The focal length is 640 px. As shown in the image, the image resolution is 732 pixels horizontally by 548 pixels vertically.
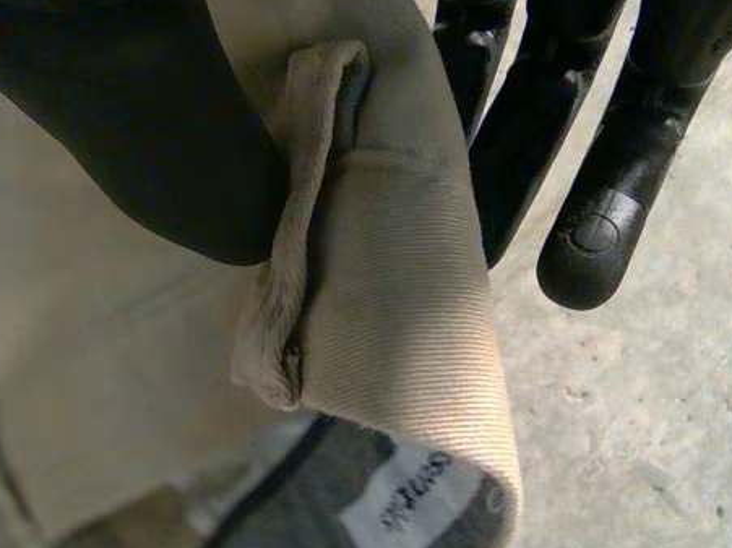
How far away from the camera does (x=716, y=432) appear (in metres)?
0.674

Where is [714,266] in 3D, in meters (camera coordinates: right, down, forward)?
(0.401, -0.008, 0.721)

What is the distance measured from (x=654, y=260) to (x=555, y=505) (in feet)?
0.999

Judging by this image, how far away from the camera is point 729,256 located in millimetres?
719

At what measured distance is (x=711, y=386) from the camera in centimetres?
68.7

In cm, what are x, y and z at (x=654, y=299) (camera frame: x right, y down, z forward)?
(33.4, 2.9, 72.8)

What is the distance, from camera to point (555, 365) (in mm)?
735

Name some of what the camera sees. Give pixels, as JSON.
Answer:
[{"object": "waistband", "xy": [398, 346]}]

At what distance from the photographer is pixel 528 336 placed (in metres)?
0.751

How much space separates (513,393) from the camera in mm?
740

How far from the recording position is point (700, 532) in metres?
0.652

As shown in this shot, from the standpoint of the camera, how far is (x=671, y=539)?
658 millimetres
